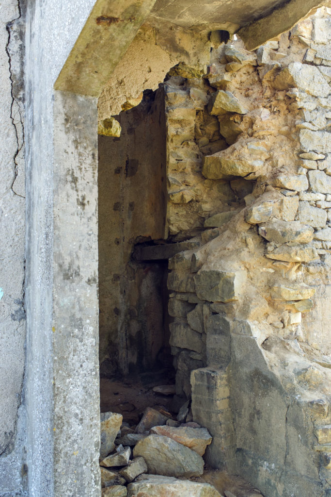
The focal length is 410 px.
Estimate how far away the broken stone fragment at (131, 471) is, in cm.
290.2
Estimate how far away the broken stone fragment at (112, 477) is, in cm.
277.1
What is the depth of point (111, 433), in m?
3.15
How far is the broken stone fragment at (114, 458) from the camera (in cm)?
292.6
